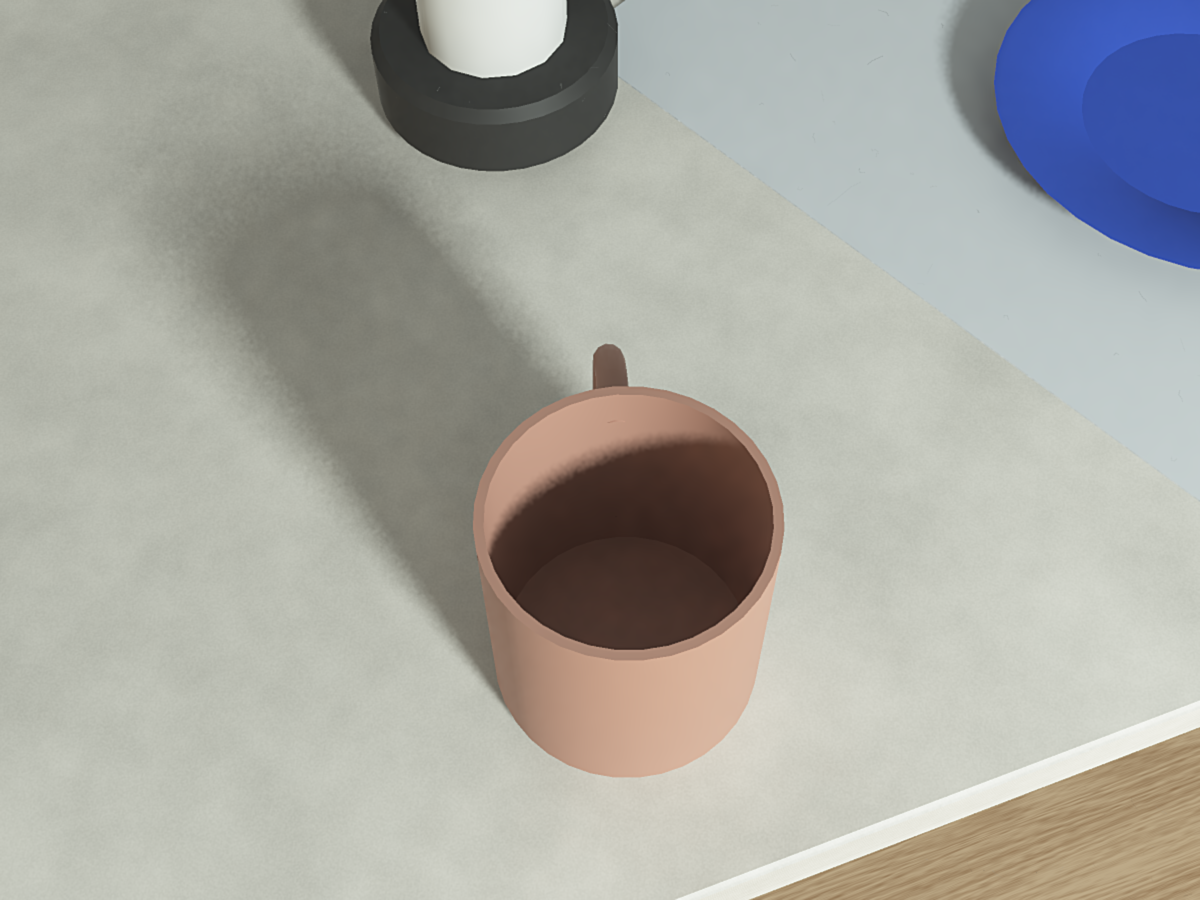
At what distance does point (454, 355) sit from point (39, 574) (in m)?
0.166

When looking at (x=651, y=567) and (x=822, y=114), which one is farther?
(x=822, y=114)

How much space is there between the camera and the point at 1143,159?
62.2 cm

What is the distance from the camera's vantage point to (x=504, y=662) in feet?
1.543

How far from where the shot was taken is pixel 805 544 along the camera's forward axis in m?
0.540

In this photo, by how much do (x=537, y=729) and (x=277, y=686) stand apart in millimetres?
91

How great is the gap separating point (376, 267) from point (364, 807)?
0.704 ft

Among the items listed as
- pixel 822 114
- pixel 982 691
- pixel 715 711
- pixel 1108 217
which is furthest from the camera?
pixel 822 114

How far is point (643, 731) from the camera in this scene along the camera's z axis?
1.518ft

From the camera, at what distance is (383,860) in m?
0.485

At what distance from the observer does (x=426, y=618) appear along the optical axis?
0.527 meters

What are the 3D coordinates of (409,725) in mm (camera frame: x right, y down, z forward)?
(-62, 90, 507)

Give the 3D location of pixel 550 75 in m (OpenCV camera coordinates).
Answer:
(-0.019, -0.146, 0.606)

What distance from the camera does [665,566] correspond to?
53.2 cm

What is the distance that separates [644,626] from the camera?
52.0cm

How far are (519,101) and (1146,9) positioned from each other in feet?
0.896

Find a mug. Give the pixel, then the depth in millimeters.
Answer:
[627, 568], 532 millimeters

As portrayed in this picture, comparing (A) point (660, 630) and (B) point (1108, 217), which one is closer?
(A) point (660, 630)
